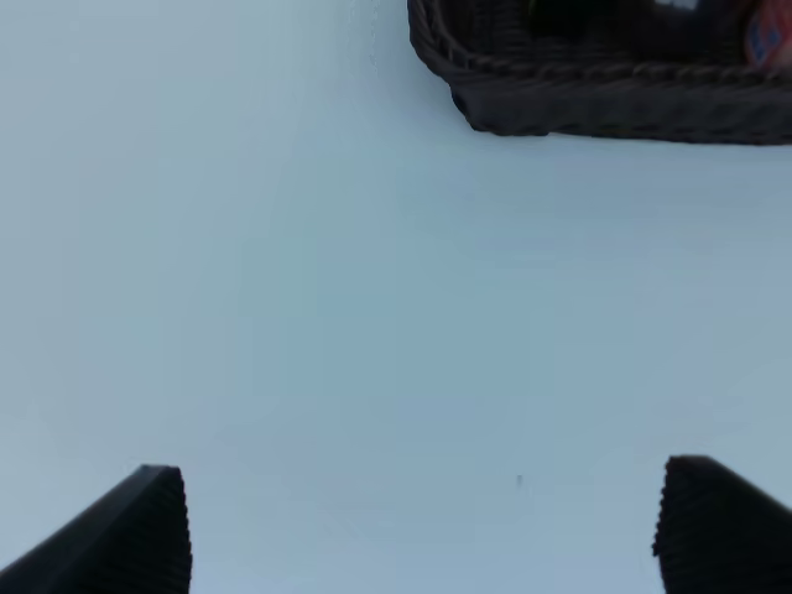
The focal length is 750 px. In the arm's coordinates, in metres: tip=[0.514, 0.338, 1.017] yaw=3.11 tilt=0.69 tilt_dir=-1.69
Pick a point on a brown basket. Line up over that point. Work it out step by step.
Brown basket: pixel (517, 86)
Spot straight below the gripper: (372, 510)
Gap right in the image ≈ 0.063 m
Gap up in the image ≈ 0.185 m
Image right, in the arm's axes = (cos(yaw), sin(yaw)) = (cos(3.11), sin(3.11)) = (-1.000, 0.032)
Image up, in the arm's axes = (-sin(yaw), cos(yaw)) = (-0.032, -1.000)
Move = gap right · image right + gap up · image up = 0.063 · (-1.000, 0.032) + 0.185 · (-0.032, -1.000) = (-0.069, -0.183) m
Goal = tip + move = (0.514, 0.338) + (-0.069, -0.183) = (0.445, 0.155) m
Length of the move = √((-0.069)² + (-0.183)²) = 0.196 m
Lined up already (within 0.02 m)? 0.196 ≥ 0.02, so no
